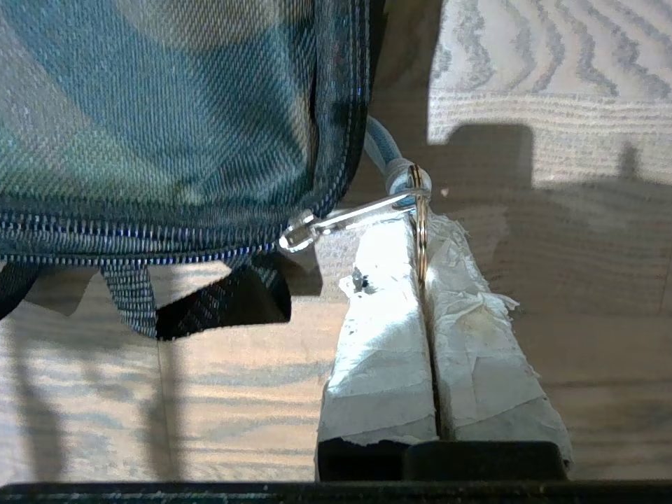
What's the camera depth reading for the spot at pixel (225, 200)?
[1] 5.1 cm [2] 51.9 cm [3] 24.0 cm [4] 11.1 cm
Answer:
[4] 11.1 cm
does the spot at pixel (95, 304) sit further than 60 cm away from the lens
[1] Yes [2] No
Answer:
[2] No
Estimate the distance that separates the spot at pixel (147, 412) and the spot at pixel (95, 304).
[1] 13.6 cm [2] 3.2 cm [3] 5.1 cm [4] 8.4 cm
Answer:
[4] 8.4 cm
Could you estimate how far the spot at pixel (147, 412) is from the camera?
[1] 46.9 cm [2] 32.3 cm [3] 22.3 cm
Answer:
[2] 32.3 cm
closer one? the spot at pixel (243, 332) / the spot at pixel (201, 232)
[1] the spot at pixel (201, 232) [2] the spot at pixel (243, 332)
Answer:
[1] the spot at pixel (201, 232)
farther from camera: the spot at pixel (48, 418) or the spot at pixel (148, 238)?
[1] the spot at pixel (148, 238) [2] the spot at pixel (48, 418)
Answer:
[2] the spot at pixel (48, 418)
